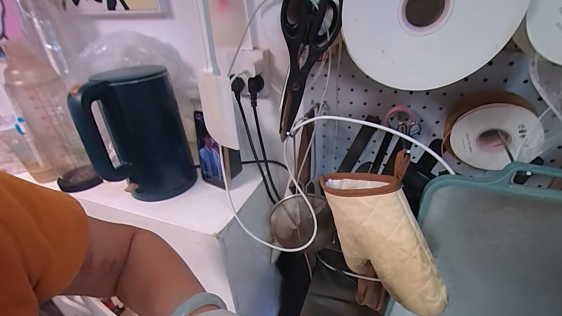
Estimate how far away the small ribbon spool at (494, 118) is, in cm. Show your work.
Opposite edges: (445, 123), (537, 124)
Physical span across the line of sight ≈ 13.3 cm
Span in pixels = √((537 − 445)² + (124 − 123)²) = 92 px
Focal length ≈ 270 px
Depth = focal length × physical span / span in pixels = 270 × 13.3 / 92 = 39.0 cm
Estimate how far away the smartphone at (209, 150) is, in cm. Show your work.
Opposite edges: (202, 112), (213, 185)
Physical span across the line of sight ≈ 15.2 cm
Span in pixels = √((213 − 202)² + (185 − 112)²) = 74 px
Depth = focal length × physical span / span in pixels = 270 × 15.2 / 74 = 55.5 cm
